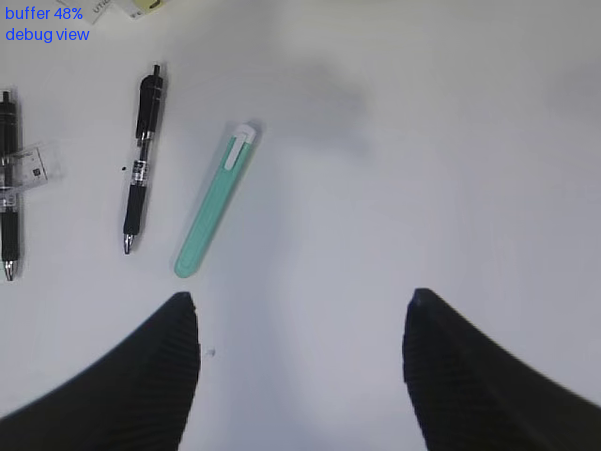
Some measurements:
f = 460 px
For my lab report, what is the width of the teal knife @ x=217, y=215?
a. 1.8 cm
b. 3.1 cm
a.
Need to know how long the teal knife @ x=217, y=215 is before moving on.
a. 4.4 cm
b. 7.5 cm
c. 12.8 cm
c.
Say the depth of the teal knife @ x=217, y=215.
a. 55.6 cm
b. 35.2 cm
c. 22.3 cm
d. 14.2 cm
b.
